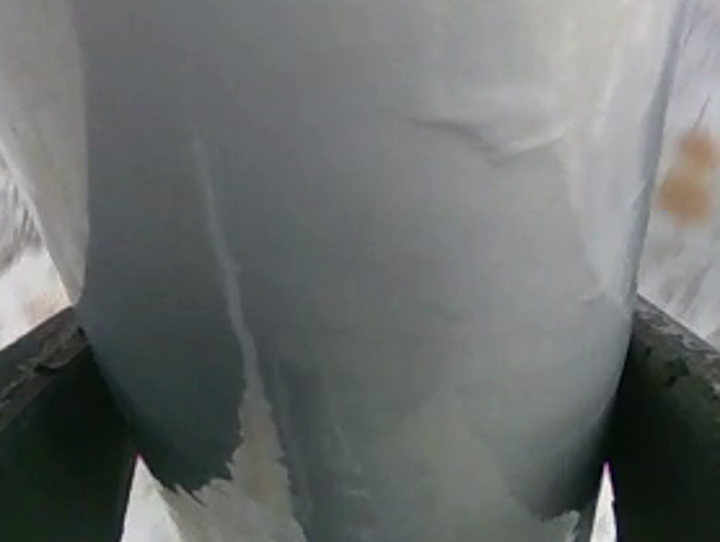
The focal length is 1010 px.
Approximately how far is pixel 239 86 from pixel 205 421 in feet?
0.142

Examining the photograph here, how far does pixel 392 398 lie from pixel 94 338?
0.034 meters

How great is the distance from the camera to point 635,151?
3.39 inches

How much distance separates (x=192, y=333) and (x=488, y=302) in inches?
1.02

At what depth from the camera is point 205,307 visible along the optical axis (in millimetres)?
86

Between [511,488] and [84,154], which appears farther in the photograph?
[511,488]

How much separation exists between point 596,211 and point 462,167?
0.018 m

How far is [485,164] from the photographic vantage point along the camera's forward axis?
7.5 centimetres

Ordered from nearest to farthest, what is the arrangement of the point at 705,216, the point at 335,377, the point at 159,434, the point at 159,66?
1. the point at 159,66
2. the point at 335,377
3. the point at 159,434
4. the point at 705,216

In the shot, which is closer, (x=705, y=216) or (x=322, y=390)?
(x=322, y=390)

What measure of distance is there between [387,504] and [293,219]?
40 mm

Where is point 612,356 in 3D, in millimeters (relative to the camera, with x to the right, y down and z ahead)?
(28, 9, 111)

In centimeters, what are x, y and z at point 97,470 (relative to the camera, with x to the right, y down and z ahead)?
(-3.1, 2.3, 12.1)

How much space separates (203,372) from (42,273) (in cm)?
41.1

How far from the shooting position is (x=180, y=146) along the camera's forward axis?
0.073m

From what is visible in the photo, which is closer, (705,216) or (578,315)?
(578,315)

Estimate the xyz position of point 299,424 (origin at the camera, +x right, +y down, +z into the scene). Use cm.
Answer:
(-0.6, 1.4, 9.5)

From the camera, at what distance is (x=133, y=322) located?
9.5 centimetres

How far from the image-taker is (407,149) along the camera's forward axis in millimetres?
72

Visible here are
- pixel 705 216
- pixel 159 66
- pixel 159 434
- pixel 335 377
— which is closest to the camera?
pixel 159 66

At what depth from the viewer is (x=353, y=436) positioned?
96 mm

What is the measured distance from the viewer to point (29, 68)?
73 mm

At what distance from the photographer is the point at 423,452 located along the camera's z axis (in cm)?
9.9
